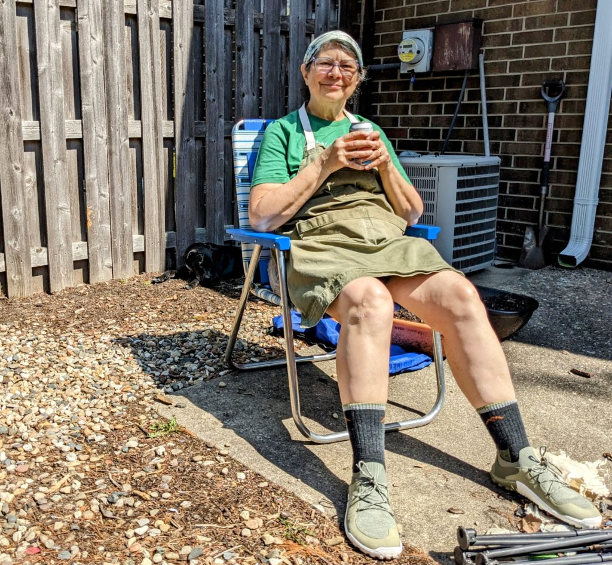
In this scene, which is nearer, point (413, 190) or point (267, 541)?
point (267, 541)

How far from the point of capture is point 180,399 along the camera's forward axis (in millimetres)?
2781

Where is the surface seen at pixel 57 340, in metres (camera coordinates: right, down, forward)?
(-1.23, 0.29, 3.34)

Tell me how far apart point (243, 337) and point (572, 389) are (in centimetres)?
161

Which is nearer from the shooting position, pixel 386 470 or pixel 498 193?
pixel 386 470

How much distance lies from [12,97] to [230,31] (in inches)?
66.5

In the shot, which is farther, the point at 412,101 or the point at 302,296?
the point at 412,101

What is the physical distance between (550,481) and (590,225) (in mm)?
3236

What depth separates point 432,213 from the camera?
4461mm

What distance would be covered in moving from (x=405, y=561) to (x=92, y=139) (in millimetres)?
3292

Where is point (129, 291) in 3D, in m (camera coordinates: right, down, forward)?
(-1.11, 0.06, 4.25)

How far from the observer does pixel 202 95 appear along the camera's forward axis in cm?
480

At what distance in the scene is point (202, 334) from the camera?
3521 millimetres

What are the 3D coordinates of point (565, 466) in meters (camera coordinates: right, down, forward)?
(0.83, 0.59, 2.16)

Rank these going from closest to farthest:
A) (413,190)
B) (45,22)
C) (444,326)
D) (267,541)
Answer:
(267,541)
(444,326)
(413,190)
(45,22)

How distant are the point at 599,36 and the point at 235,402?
11.9 ft

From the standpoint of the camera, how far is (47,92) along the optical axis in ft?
12.9

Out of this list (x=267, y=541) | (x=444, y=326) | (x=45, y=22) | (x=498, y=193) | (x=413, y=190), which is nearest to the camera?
(x=267, y=541)

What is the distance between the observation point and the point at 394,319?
3266 mm

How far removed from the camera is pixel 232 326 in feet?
10.9

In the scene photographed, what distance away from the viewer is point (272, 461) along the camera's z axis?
229 centimetres

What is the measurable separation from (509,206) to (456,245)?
3.26 ft

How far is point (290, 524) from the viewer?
1932 millimetres
